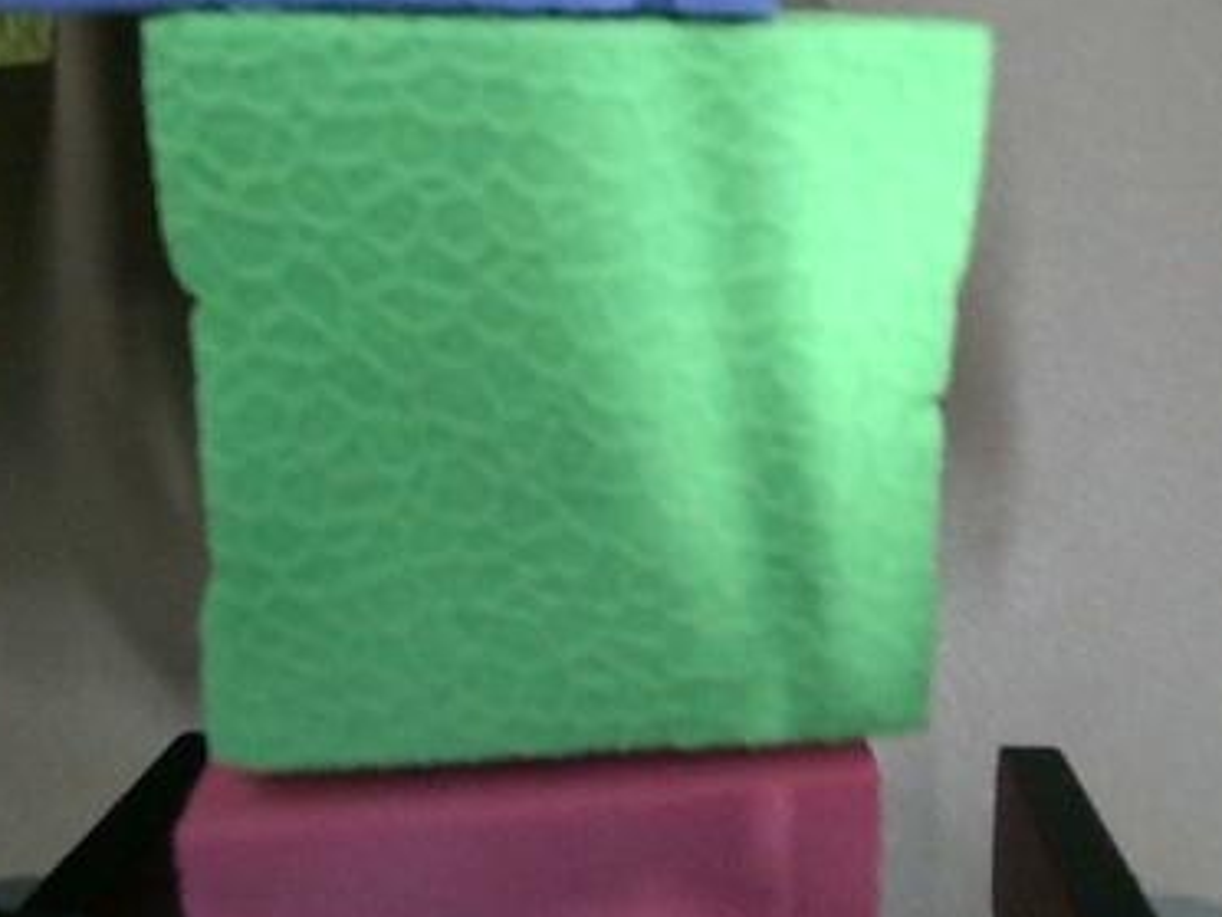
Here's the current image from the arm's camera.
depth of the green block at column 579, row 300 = 9 cm
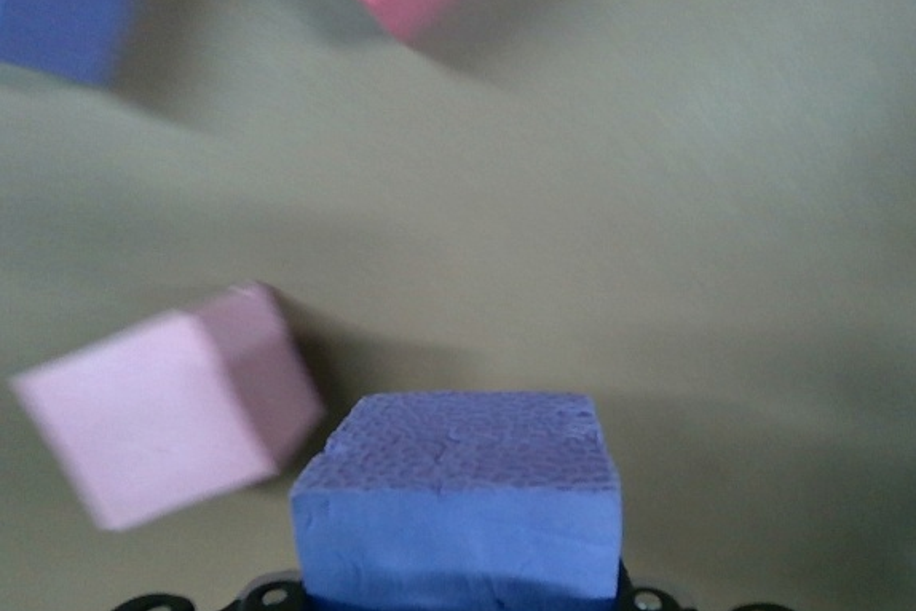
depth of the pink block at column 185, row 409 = 19 cm
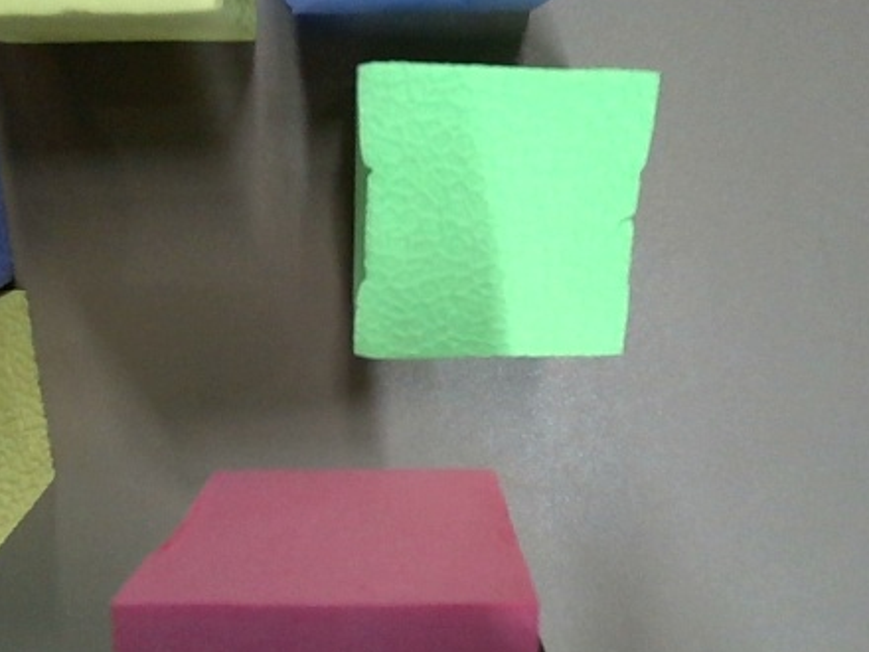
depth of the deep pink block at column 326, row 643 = 11 cm
